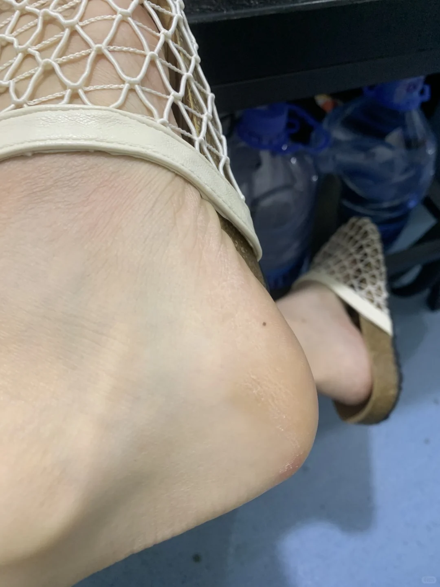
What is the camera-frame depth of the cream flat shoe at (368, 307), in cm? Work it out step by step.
Opposite edges: (341, 225), (369, 424)
True size across the view ≈ 24.1 cm
Size in the image = √((369 - 341)² + (424 - 225)²) = 201 px
Focal length ≈ 440 px
Depth = focal length × true size / size in the image = 440 × 24.1 / 201 = 52.8 cm
